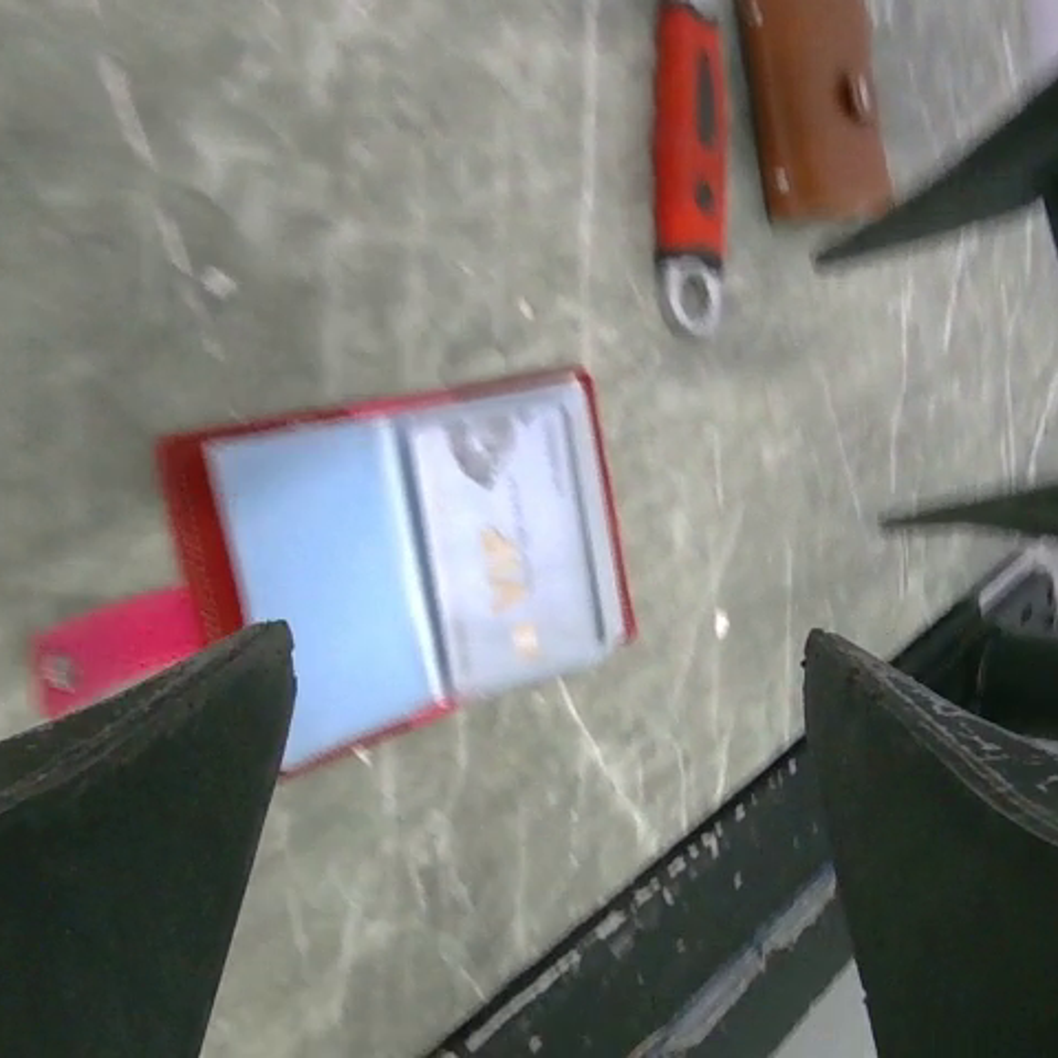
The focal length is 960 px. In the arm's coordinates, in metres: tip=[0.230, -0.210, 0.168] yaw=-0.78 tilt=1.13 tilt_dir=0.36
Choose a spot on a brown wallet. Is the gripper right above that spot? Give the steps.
Brown wallet: at (823, 115)
Going straight down, the gripper lands at: (193, 624)
Error right in the picture ≈ 0.260 m
Error up in the picture ≈ 0.229 m
Picture right, in the arm's axes = (cos(yaw), sin(yaw)) = (cos(-0.78), sin(-0.78)) = (0.711, -0.703)
Picture up, in the arm's axes = (-sin(yaw), cos(yaw)) = (0.703, 0.711)
Move = error right · picture right + error up · picture up = 0.260 · (0.711, -0.703) + 0.229 · (0.703, 0.711) = (0.346, -0.020) m
New position = tip + move = (0.230, -0.210) + (0.346, -0.020) = (0.576, -0.230) m
Distance to move = √(0.346² + (-0.020)²) = 0.347 m
Lined up (within 0.02 m)? 0.347 ≥ 0.02, so no
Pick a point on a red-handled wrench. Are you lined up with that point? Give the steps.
Red-handled wrench: at (693, 100)
Going straight down, the gripper lands at: (193, 624)
Error right in the picture ≈ 0.180 m
Error up in the picture ≈ 0.209 m
Picture right, in the arm's axes = (cos(yaw), sin(yaw)) = (cos(-0.78), sin(-0.78)) = (0.711, -0.703)
Picture up, in the arm's axes = (-sin(yaw), cos(yaw)) = (0.703, 0.711)
Move = error right · picture right + error up · picture up = 0.180 · (0.711, -0.703) + 0.209 · (0.703, 0.711) = (0.275, 0.022) m
New position = tip + move = (0.230, -0.210) + (0.275, 0.022) = (0.505, -0.188) m
Distance to move = √(0.275² + 0.022²) = 0.276 m
Lined up (within 0.02 m)? 0.276 ≥ 0.02, so no
